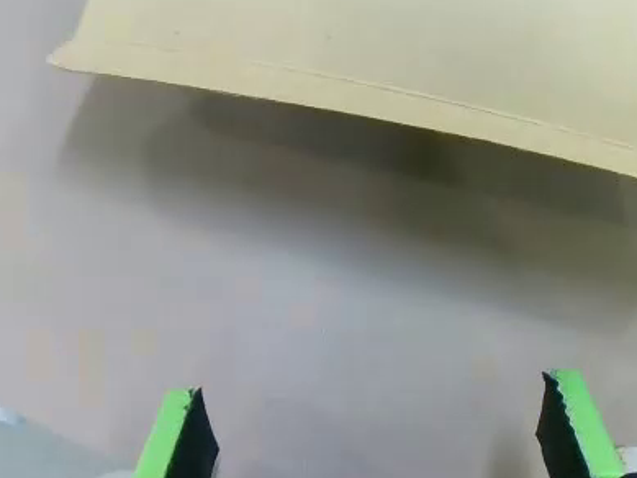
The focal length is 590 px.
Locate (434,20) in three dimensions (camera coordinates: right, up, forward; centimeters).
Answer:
(3.4, 6.5, 16.5)

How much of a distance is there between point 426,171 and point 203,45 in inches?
3.41

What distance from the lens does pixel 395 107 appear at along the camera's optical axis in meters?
0.158

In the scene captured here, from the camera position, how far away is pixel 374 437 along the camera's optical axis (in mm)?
166

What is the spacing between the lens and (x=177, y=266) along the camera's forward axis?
181mm

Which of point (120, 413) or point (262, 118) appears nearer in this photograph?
point (120, 413)

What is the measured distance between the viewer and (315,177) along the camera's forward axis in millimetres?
198

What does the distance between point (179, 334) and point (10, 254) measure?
0.207 feet

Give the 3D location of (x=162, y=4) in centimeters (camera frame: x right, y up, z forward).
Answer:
(-4.8, 7.1, 16.8)

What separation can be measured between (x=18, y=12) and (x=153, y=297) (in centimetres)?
14.1

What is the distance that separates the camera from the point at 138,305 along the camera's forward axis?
0.572 feet

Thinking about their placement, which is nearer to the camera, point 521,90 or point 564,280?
point 521,90

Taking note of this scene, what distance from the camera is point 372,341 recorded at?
0.177m

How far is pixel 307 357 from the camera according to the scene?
17.3 cm

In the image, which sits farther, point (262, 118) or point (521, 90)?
point (262, 118)

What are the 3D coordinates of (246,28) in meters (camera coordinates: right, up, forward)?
(-0.022, 0.061, 0.166)

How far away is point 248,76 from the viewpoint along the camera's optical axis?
16.1cm

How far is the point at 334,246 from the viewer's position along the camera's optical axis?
0.188 metres

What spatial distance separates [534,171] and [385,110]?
80 mm

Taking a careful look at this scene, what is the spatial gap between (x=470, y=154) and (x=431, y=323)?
65 millimetres

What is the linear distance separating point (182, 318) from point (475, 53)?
0.117 metres
